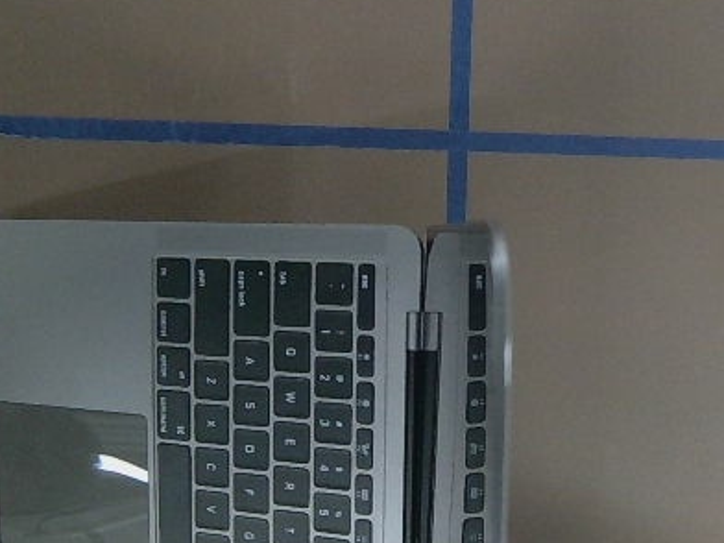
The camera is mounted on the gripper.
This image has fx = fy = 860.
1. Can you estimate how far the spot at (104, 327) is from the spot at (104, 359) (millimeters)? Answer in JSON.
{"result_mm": 14}
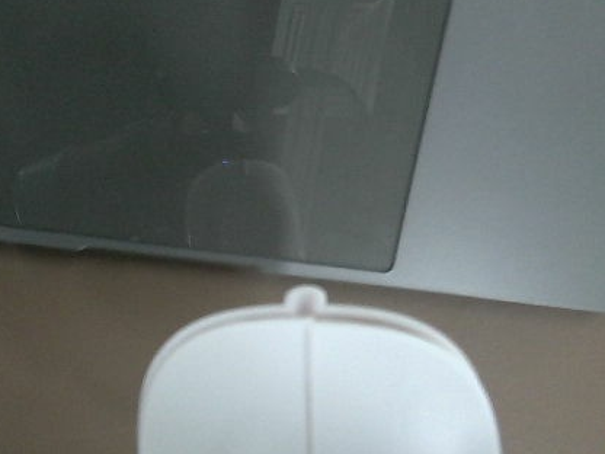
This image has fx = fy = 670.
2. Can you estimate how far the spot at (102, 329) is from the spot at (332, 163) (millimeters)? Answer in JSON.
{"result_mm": 93}
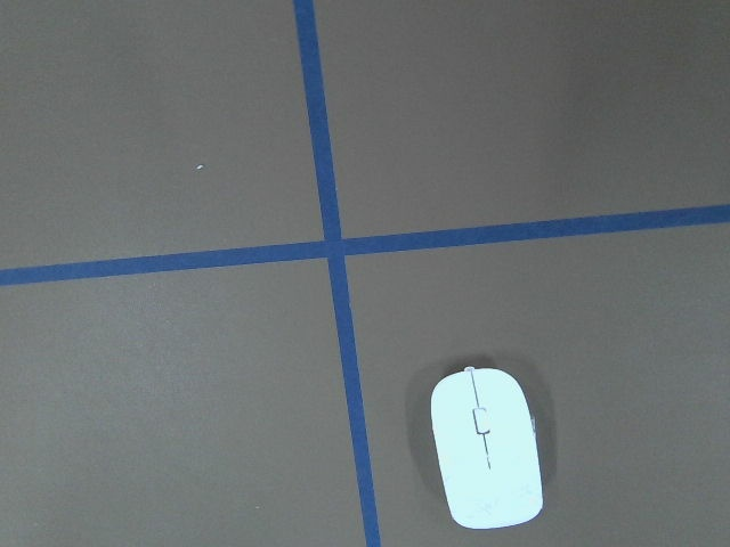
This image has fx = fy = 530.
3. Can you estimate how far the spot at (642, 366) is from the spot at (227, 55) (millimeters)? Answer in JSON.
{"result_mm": 292}
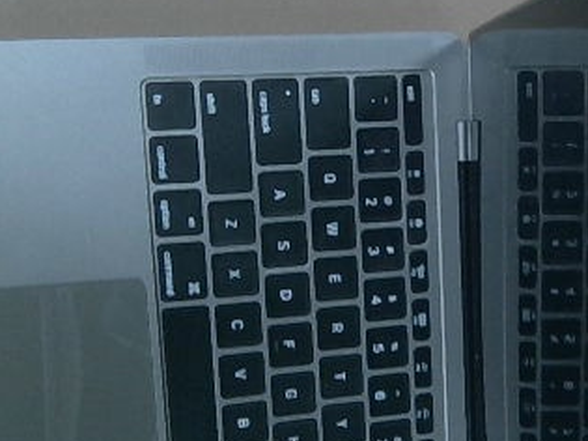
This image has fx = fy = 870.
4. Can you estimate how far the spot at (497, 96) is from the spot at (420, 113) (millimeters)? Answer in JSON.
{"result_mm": 32}
